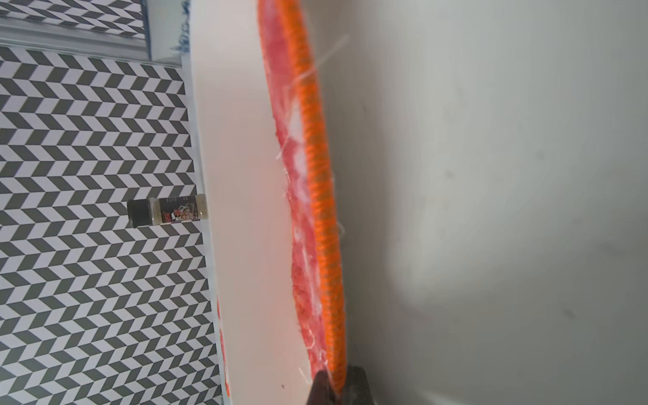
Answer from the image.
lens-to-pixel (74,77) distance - 495 mm
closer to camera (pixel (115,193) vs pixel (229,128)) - Pixel (229,128)
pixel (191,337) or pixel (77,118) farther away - Pixel (191,337)
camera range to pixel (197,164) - 511 mm
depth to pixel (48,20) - 457 mm
